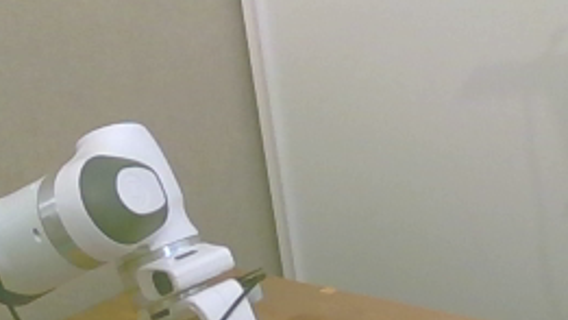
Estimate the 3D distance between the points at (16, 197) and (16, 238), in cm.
4.2
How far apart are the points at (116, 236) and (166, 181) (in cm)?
11.3
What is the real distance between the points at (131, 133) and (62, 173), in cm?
10.0
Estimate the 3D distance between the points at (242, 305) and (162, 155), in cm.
17.8
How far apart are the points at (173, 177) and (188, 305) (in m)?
0.136
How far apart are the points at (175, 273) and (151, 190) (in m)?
0.077
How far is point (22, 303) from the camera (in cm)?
79.1
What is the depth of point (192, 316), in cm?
80.1
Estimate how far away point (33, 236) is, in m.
0.740
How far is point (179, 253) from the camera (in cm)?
81.7
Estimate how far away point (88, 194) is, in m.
0.724
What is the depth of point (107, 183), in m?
0.734
